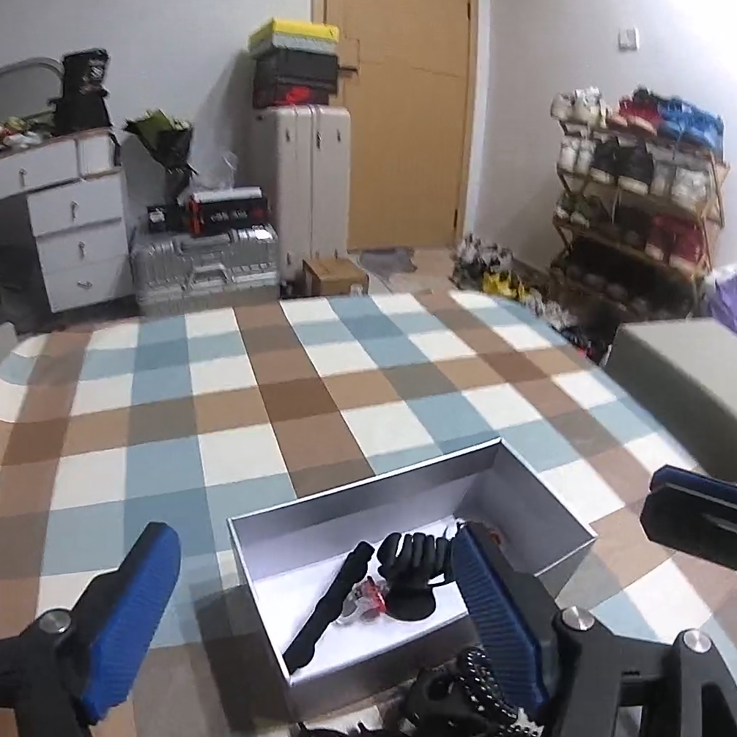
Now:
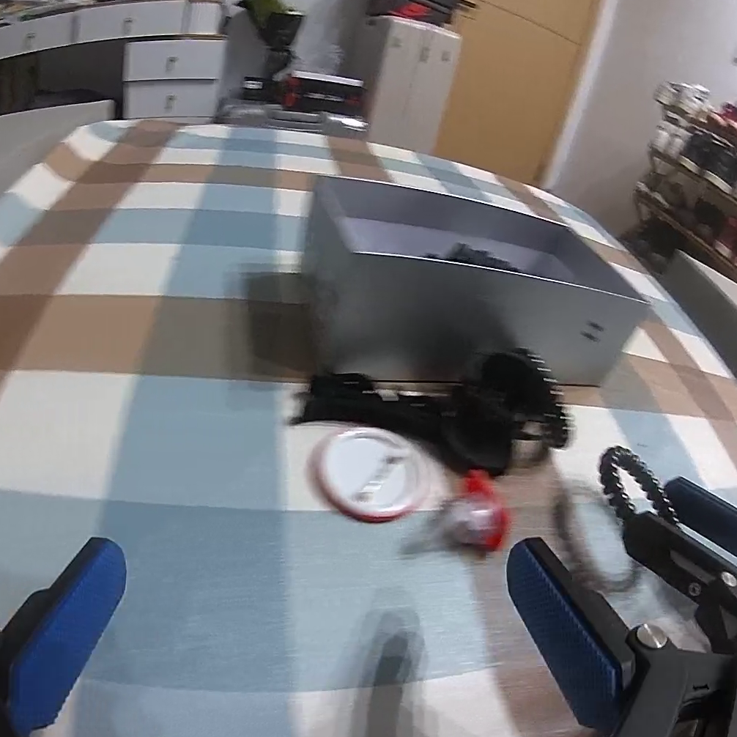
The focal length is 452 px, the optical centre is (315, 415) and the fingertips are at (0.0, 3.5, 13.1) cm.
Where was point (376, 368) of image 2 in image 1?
[337, 701]
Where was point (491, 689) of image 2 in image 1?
out of view
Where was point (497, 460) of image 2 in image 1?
out of view
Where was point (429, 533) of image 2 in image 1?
out of view
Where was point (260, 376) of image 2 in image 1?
[241, 732]
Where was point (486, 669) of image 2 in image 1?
out of view
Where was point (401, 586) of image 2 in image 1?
out of view
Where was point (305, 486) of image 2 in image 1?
out of view
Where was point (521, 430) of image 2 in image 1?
out of view
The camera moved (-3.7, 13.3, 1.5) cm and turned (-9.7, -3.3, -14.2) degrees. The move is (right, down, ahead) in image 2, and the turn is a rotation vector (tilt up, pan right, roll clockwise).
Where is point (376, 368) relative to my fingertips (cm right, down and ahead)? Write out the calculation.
Same point in image 1: (337, 701)
Lens distortion: too large to triangulate
Estimated depth: about 20.4 cm
Right of the camera = (x - centre x) * depth / focal length = (376 - 315) * 20.4 / 452 = 2.8 cm
Down from the camera = (y - centre y) * depth / focal length = (368 - 415) * 20.4 / 452 = -2.1 cm
Offset = (right, down, depth) - fingertips = (2.8, -2.1, 20.4) - (0.0, 3.5, 13.1) = (2.8, -5.6, 7.3) cm
Is that point where the fingertips would close? no
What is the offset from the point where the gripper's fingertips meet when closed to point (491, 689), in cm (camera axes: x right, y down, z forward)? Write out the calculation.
Same point in image 1: out of view, so can't triangulate
Estimated depth: about 11.8 cm
Right of the camera: about 5.7 cm
Down from the camera: about 8.8 cm
Offset = (right, down, depth) - fingertips = (5.7, 8.8, 11.8) - (0.0, 3.5, 13.1) = (5.7, 5.3, -1.3) cm
Is that point where the fingertips would close? no
